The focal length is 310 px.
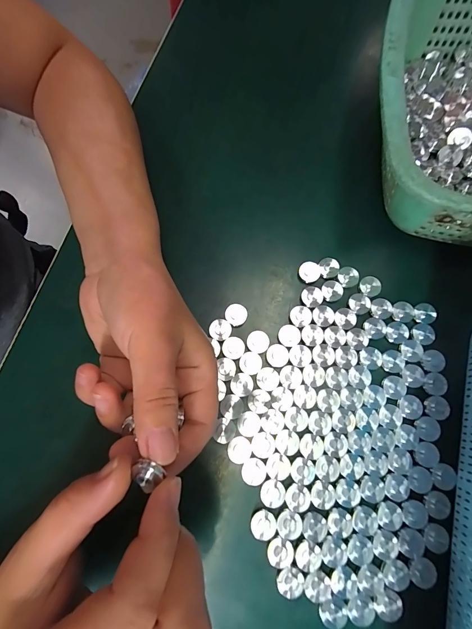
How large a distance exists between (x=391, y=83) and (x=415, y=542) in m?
0.277

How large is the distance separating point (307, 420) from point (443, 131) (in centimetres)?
23.0

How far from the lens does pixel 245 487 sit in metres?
0.194

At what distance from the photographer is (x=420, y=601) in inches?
7.08

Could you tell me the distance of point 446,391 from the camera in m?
0.210

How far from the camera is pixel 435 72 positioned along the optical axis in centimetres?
26.0

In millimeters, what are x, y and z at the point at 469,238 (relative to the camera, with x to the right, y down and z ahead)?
(160, -52, 215)

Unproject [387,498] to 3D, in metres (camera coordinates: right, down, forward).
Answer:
(0.093, 0.114, 0.193)

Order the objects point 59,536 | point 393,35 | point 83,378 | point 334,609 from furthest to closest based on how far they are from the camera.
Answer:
point 393,35, point 334,609, point 83,378, point 59,536

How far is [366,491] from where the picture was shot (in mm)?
194

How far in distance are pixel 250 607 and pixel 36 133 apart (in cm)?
171.7

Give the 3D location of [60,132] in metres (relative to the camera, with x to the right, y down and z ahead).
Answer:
(-0.115, -0.120, 0.207)

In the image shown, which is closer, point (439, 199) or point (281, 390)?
point (439, 199)

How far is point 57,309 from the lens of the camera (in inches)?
9.12

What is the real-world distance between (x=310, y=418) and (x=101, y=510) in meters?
0.129

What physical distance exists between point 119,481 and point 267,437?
100 mm

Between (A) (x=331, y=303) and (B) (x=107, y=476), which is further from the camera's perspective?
(A) (x=331, y=303)

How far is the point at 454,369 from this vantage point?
0.695 ft

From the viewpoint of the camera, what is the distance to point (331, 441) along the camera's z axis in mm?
200

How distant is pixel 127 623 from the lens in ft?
0.322

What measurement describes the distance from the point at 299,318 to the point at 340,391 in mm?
56

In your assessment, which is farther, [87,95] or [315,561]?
[87,95]

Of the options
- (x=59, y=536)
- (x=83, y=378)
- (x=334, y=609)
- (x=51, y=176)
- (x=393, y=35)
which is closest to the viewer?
(x=59, y=536)
